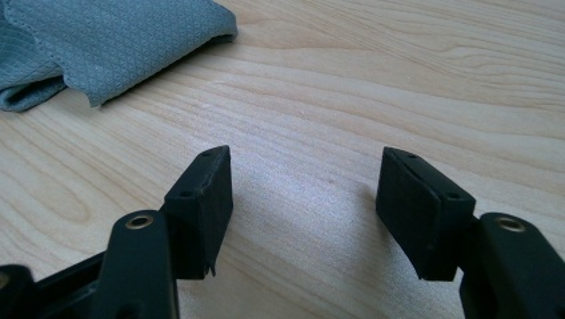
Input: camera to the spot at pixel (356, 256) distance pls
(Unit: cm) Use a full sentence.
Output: The spot at pixel (356, 256) appears at a camera distance of 9.7 cm.
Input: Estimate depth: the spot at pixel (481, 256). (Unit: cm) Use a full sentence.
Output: The camera sees the spot at pixel (481, 256) at a depth of 6.0 cm.
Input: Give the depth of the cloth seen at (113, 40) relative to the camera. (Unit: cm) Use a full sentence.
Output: The estimated depth of the cloth seen at (113, 40) from the camera is 12.2 cm.
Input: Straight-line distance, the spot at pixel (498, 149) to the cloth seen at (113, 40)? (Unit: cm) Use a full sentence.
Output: The actual distance between the spot at pixel (498, 149) and the cloth seen at (113, 40) is close to 16.8 cm.
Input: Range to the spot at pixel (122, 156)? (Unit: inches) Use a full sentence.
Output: Measured from the camera, the spot at pixel (122, 156) is 4.6 in away.
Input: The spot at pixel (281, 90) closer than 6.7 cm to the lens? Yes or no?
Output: no
